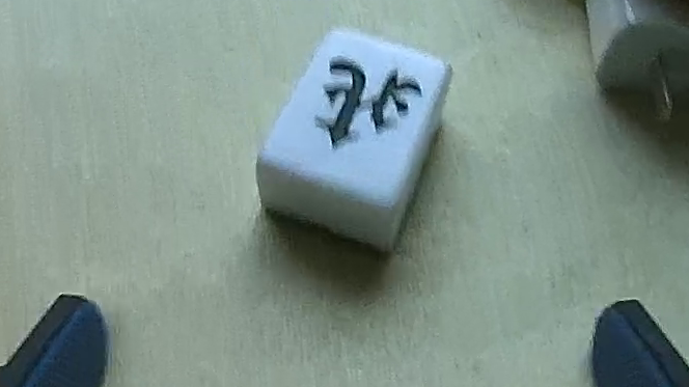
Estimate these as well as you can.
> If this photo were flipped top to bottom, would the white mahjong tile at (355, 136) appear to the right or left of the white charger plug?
left
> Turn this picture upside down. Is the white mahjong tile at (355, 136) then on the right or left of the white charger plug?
right
